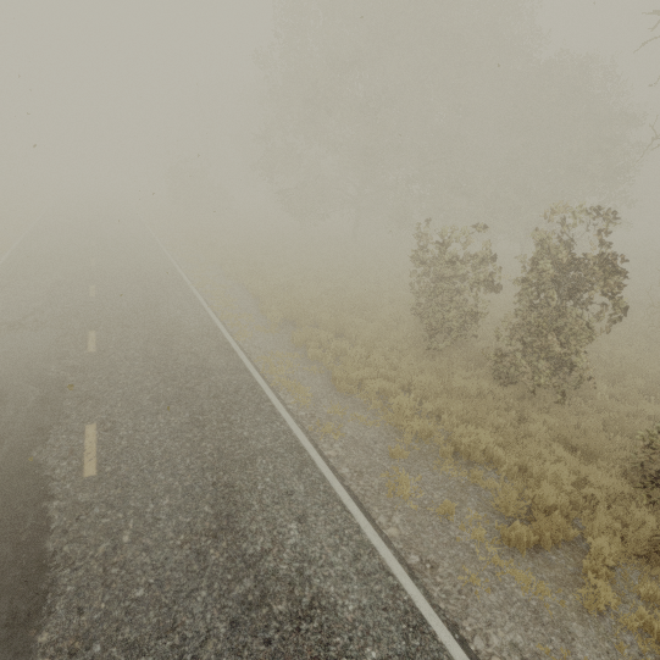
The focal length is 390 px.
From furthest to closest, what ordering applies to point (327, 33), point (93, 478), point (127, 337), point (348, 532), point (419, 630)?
point (327, 33) > point (127, 337) > point (93, 478) > point (348, 532) > point (419, 630)

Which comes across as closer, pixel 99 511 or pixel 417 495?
pixel 99 511

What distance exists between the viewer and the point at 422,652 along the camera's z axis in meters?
4.48

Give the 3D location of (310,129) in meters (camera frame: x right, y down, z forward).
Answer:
(-1.29, -13.50, 26.18)

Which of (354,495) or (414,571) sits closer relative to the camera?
(414,571)

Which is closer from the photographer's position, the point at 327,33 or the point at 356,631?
the point at 356,631

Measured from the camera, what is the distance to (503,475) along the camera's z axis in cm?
732

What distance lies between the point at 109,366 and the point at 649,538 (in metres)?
11.4

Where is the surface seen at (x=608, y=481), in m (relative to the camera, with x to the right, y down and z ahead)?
(4.99, 2.71, 6.92)

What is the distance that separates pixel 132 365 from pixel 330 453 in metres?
5.63

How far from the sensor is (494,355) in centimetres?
993

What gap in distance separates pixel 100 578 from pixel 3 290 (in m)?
13.9

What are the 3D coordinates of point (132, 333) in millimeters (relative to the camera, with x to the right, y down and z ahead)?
(-5840, 103, 11712)

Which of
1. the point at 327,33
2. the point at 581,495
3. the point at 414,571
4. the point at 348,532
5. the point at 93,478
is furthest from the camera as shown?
the point at 327,33

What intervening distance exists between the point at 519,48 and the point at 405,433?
27.5 meters

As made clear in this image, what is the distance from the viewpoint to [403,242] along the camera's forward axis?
1249 inches

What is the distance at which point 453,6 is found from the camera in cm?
2168

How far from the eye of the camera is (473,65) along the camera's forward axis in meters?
24.6

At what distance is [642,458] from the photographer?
22.6 feet

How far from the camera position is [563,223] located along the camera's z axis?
8.40 m

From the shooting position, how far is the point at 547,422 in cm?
898

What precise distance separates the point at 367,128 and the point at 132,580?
24.3m
